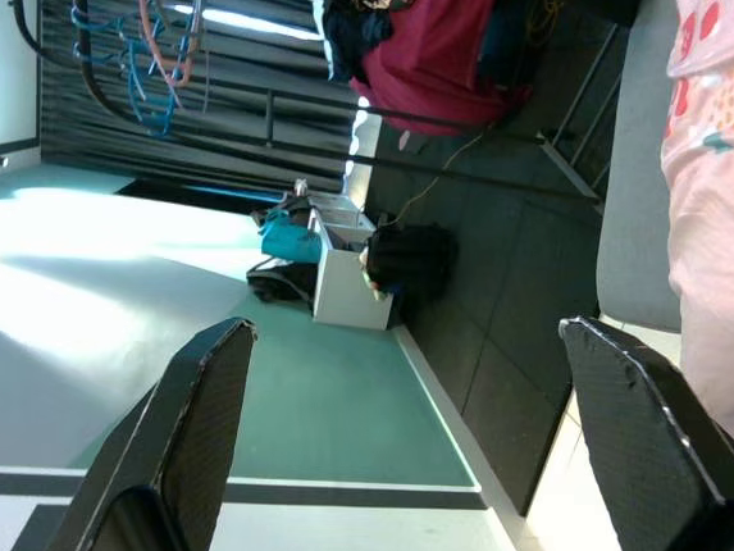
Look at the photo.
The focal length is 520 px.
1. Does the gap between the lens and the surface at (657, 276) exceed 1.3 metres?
no
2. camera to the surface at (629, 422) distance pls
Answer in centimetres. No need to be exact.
The surface at (629, 422) sits about 8 centimetres away.
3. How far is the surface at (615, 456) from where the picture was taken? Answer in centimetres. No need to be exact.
9 centimetres.
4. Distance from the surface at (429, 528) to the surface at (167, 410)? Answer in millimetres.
roughly 1491 millimetres
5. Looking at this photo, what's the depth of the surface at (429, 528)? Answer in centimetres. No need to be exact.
140 centimetres from the camera.
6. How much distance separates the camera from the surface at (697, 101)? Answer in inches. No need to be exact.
It's 19 inches away.
